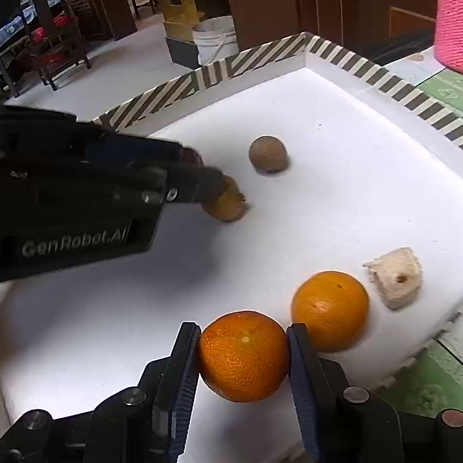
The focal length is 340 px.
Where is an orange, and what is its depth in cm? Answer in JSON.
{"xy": [244, 356], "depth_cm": 10.3}
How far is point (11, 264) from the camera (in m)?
0.07
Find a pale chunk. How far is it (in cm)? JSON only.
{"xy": [394, 277], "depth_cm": 13.3}
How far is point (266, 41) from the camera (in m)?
1.33
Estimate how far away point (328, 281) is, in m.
0.13
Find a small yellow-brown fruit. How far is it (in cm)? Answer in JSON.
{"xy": [227, 206], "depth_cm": 17.6}
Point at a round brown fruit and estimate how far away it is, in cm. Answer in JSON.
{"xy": [267, 155], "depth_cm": 19.1}
